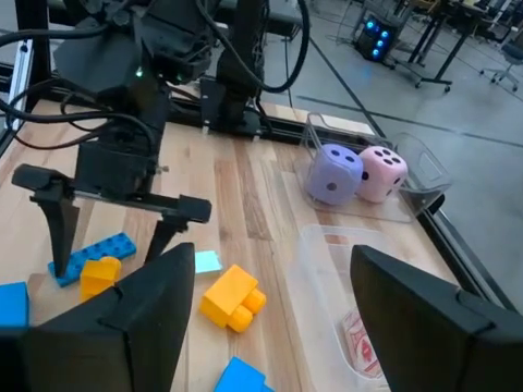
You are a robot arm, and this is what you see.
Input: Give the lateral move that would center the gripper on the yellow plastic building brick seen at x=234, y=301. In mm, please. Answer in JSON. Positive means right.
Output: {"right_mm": -17}
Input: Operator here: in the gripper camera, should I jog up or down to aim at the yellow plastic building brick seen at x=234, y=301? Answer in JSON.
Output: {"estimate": "down"}
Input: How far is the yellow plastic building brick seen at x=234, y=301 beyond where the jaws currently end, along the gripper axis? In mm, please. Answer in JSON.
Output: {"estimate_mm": 238}
